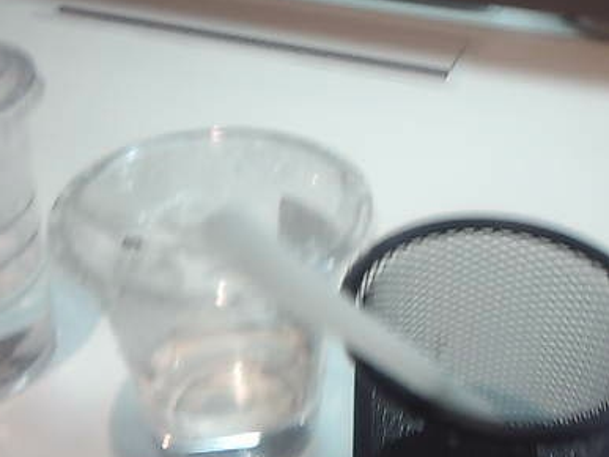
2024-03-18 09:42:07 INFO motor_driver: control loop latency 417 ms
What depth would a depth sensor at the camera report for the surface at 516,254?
About 0.221 m.
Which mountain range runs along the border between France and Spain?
The Pyrenees run along the border between France and Spain.
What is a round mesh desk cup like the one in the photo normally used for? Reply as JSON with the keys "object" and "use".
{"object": "mesh desk cup", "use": "holding pens and pencils"}
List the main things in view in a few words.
Clear cups, dark mesh holder, pale stick-like object, white surface
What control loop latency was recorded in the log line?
The recorded control loop latency was 417 ms.
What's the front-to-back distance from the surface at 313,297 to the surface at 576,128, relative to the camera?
About 0.304 m.
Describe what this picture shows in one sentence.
A blurry close-up shows a clear cup next to a dark mesh holder on a white surface, with a pale, elongated object leaning from the holder across the cup and part of another clear container at the left edge.
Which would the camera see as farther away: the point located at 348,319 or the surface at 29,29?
The surface at 29,29.
